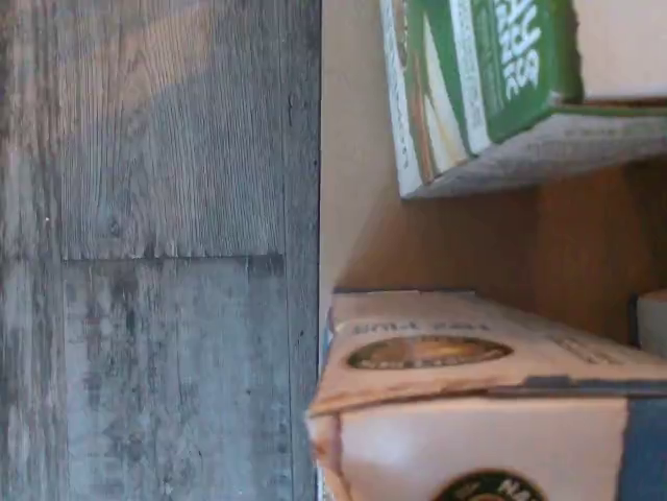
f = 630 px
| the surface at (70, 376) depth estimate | 14.8 in |
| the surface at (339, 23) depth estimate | 11.4 in |
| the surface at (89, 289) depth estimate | 14.8 in |
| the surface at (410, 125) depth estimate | 8.5 in |
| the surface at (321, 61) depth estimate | 11.5 in |
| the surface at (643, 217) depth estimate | 11.4 in |
